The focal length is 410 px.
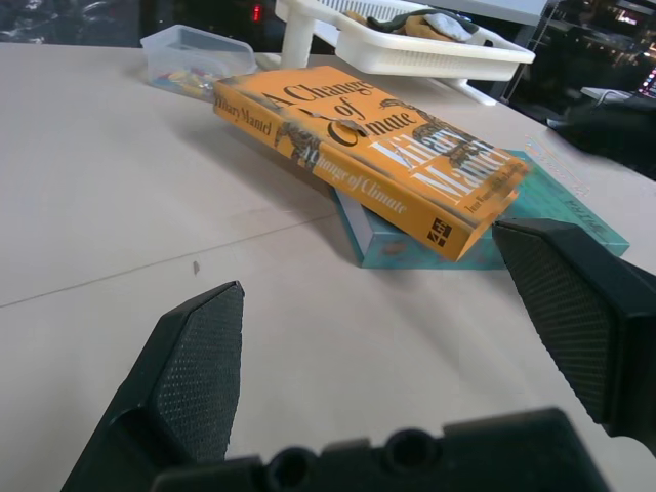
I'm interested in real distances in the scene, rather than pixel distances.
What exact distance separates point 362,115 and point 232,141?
0.114 m

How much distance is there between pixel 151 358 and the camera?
2.76 inches

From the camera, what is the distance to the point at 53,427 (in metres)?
0.150

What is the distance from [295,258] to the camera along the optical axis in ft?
0.826

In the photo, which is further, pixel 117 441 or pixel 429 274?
pixel 429 274

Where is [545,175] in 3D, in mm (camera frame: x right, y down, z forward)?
(221, -76, 415)

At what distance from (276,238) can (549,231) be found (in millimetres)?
199

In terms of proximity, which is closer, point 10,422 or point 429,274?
point 10,422

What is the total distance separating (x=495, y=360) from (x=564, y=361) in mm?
167

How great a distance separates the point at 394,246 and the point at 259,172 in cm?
12.6

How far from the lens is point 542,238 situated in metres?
0.080

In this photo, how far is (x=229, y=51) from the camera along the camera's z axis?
0.431 meters

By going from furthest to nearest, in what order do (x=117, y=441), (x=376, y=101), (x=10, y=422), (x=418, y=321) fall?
(x=376, y=101) → (x=418, y=321) → (x=10, y=422) → (x=117, y=441)

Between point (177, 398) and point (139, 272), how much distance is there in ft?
0.555

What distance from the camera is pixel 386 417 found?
0.182 meters

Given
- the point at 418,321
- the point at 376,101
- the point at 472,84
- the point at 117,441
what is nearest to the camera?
the point at 117,441

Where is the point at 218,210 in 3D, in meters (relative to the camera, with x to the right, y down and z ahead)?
(-0.076, -0.026, 0.273)

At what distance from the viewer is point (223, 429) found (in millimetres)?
82

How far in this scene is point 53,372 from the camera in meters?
0.166

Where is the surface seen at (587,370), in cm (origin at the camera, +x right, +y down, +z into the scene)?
(4.5, 2.1, 7.0)

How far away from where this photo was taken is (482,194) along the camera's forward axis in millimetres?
286

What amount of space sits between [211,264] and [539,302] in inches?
7.34
